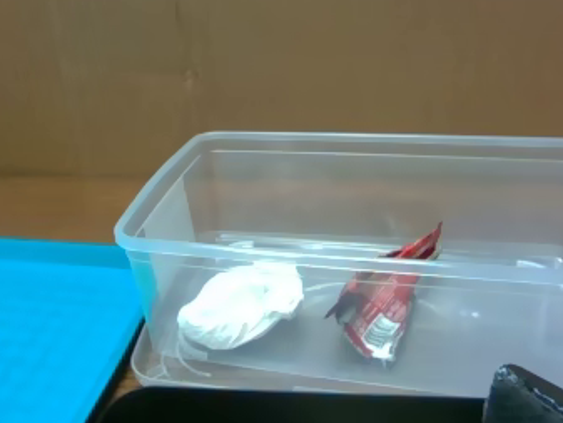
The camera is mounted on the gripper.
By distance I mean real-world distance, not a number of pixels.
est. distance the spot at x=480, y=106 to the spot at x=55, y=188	0.489 m
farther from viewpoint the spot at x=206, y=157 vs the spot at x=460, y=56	the spot at x=460, y=56
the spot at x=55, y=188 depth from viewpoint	0.634 m
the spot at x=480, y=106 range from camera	0.584 m
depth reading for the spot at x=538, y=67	0.561 m
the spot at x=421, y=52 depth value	0.561 m
